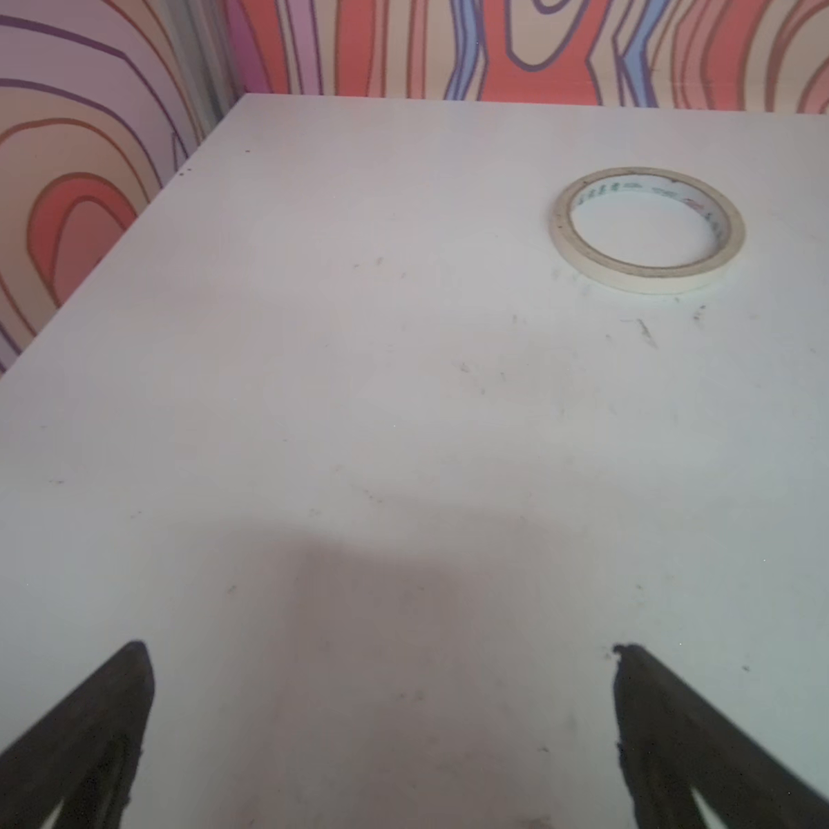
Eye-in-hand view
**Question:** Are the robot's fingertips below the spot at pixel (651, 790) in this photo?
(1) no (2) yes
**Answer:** 1

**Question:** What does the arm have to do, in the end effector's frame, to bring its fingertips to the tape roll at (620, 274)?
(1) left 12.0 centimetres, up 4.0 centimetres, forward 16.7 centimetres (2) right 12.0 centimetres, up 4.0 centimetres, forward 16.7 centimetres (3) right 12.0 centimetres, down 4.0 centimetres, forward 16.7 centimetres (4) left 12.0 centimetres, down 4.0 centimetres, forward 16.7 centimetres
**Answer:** 2

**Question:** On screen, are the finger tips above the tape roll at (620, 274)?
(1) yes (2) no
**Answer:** 2

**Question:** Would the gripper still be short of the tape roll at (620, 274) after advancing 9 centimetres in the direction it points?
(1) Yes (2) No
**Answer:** 1

